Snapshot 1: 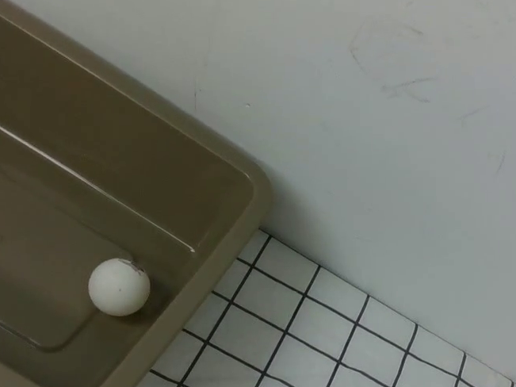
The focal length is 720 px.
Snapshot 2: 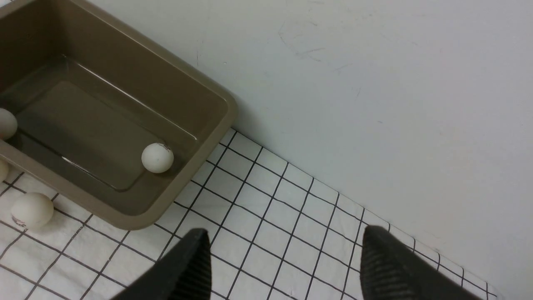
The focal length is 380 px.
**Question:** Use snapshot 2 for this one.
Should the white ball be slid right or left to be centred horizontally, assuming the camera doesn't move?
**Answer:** Right

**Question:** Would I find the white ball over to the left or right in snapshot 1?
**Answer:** Left

